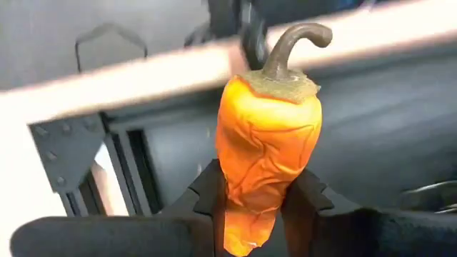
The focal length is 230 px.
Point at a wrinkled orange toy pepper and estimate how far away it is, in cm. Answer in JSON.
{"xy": [270, 110], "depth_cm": 6.9}
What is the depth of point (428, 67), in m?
0.15
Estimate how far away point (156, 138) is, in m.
0.18
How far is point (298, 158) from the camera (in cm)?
7.4
